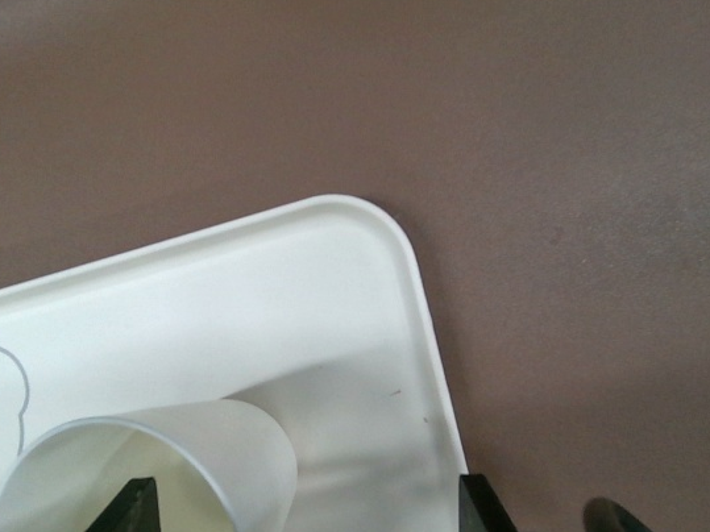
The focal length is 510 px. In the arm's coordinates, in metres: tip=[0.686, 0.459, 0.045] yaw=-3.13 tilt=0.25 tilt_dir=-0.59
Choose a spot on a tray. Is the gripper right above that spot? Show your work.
Tray: pixel (290, 310)
Where the gripper would land: (335, 449)
Error right in the picture ≈ -0.018 m
Error up in the picture ≈ 0.056 m
Picture right, in the arm's axes = (cos(yaw), sin(yaw)) = (cos(-3.13), sin(-3.13)) = (-1.000, -0.012)
Picture up, in the arm's axes = (-sin(yaw), cos(yaw)) = (0.012, -1.000)
Move = error right × picture right + error up × picture up = -0.018 × (-1.000, -0.012) + 0.056 × (0.012, -1.000) = (0.019, -0.056) m
Goal = tip + move = (0.686, 0.459) + (0.019, -0.056) = (0.705, 0.403) m
Length of the move = √(0.019² + (-0.056)²) = 0.059 m
Lined up (within 0.02 m)? 0.059 ≥ 0.02, so no
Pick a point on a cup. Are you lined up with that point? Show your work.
Cup: pixel (220, 460)
Where the gripper would land: (335, 449)
Error right in the picture ≈ -0.018 m
Error up in the picture ≈ 0.014 m (measured in the arm's xy plane; from this camera angle, the point appears below the landing spot)
Picture right, in the arm's axes = (cos(yaw), sin(yaw)) = (cos(-3.13), sin(-3.13)) = (-1.000, -0.012)
Picture up, in the arm's axes = (-sin(yaw), cos(yaw)) = (0.012, -1.000)
Move = error right × picture right + error up × picture up = -0.018 × (-1.000, -0.012) + 0.014 × (0.012, -1.000) = (0.018, -0.014) m
Goal = tip + move = (0.686, 0.459) + (0.018, -0.014) = (0.704, 0.445) m
Length of the move = √(0.018² + (-0.014)²) = 0.023 m
Lined up (within 0.02 m)? 0.023 ≥ 0.02, so no
